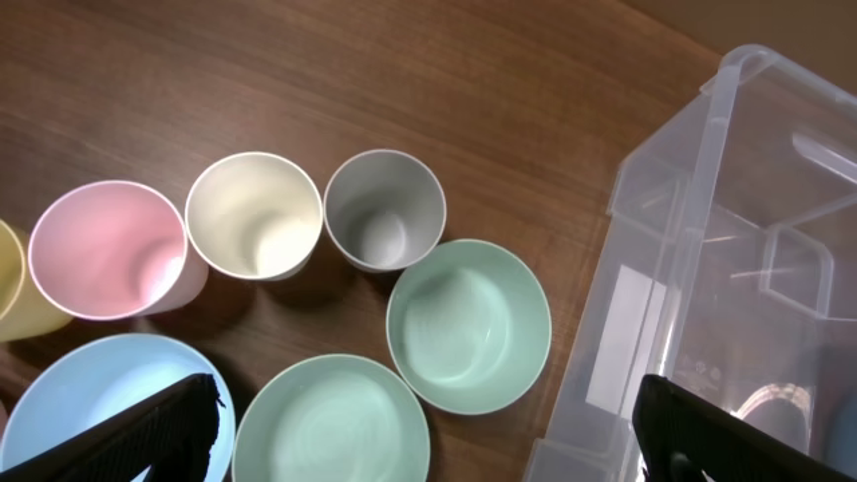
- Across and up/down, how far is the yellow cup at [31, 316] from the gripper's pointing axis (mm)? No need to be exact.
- It's 217 millimeters left and 68 millimeters down in the gripper's frame.
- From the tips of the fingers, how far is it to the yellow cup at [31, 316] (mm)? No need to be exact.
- 258 millimeters.
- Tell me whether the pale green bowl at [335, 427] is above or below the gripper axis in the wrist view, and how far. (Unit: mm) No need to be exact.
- A correction of 183 millimeters down.
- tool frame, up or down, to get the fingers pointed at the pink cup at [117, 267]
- For pointing at the pink cup at [117, 267], the required vertical shift in the gripper's frame is down.
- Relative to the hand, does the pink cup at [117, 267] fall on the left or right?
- Left, that's it.
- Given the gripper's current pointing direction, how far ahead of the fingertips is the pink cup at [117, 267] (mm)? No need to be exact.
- That'd be 180 millimeters.
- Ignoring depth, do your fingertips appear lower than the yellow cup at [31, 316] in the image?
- Yes.
